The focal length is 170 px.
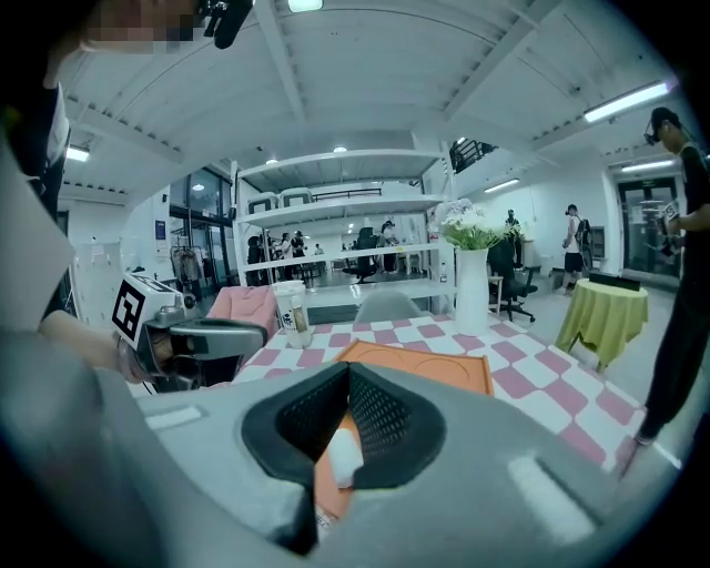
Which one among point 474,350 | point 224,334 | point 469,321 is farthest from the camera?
point 469,321

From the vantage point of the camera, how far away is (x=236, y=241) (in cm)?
126.8

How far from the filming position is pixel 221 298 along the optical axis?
1244 mm

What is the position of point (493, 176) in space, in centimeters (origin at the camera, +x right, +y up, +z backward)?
(380.3, 277.9, -328.3)

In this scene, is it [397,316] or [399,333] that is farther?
[397,316]

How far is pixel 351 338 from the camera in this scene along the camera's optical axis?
19.48 inches

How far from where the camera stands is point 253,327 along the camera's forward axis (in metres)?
0.17

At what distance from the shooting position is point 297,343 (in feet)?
1.49

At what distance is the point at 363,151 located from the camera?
120.1 centimetres

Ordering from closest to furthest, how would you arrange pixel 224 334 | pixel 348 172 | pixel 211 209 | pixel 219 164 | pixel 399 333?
pixel 224 334, pixel 399 333, pixel 348 172, pixel 219 164, pixel 211 209

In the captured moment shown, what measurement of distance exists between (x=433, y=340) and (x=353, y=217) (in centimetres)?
178.7

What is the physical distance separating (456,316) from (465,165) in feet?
17.83

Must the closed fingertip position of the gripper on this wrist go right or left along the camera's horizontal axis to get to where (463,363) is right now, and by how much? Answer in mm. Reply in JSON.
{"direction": "right", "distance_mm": 185}

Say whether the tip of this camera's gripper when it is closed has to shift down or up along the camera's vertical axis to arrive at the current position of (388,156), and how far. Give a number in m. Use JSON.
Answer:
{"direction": "up", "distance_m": 1.162}

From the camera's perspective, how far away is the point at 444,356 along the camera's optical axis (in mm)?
250

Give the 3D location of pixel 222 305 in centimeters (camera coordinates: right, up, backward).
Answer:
(-110.2, -21.8, -121.7)

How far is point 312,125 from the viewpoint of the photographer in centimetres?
163.0

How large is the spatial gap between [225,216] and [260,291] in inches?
253.48

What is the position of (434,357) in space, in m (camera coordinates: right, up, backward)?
(0.141, -0.132, -0.254)

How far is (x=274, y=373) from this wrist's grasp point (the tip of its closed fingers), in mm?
349

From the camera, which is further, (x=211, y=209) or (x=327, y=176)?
(x=211, y=209)

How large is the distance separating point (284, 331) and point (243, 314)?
899 mm

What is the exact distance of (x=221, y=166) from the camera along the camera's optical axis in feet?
13.90

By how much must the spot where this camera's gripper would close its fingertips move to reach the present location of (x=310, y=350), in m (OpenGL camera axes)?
(-0.112, -0.147, -0.345)

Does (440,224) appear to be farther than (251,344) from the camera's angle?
Yes

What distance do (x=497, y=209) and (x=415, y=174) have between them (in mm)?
3651

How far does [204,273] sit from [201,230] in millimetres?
1447
